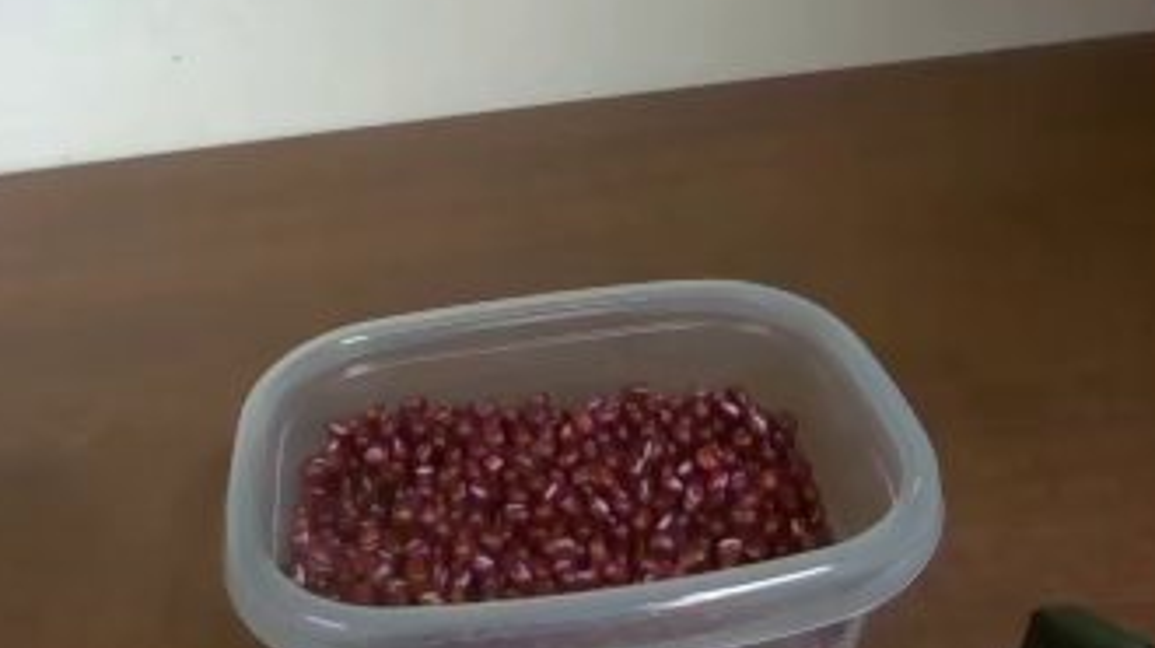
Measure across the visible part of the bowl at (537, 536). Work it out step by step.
Actual size ≈ 15.4 cm
Endpoints: (229, 577), (941, 483)
Size in pixels = sqrt((941 - 229)^2 + (577 - 483)^2) = 718 px
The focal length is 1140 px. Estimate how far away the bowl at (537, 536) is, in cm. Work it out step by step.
Depth = focal length * actual size / size in pixels = 1140 * 15.4 / 718 = 24.5 cm
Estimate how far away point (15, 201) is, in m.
0.582
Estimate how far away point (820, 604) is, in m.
0.228
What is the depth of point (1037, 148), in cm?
53.9
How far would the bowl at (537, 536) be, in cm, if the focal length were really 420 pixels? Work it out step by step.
Depth = focal length * actual size / size in pixels = 420 * 15.4 / 718 = 9.0 cm
